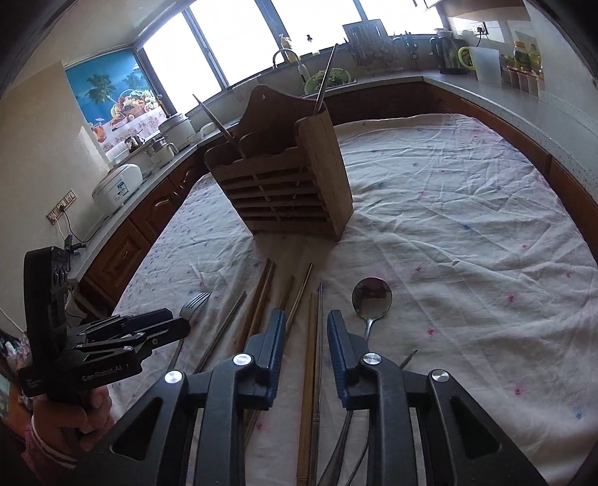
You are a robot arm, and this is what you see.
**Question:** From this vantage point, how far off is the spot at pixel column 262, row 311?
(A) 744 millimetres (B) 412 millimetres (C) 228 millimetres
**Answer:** C

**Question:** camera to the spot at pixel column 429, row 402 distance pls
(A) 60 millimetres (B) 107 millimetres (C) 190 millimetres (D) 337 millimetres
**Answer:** A

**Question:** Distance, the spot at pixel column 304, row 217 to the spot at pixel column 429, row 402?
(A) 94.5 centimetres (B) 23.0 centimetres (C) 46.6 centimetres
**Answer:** B

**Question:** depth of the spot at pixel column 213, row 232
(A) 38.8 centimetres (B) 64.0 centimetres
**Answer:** A

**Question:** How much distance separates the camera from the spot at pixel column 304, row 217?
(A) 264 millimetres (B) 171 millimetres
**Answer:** A

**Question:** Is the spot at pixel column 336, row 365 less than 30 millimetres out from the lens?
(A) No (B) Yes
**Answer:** A

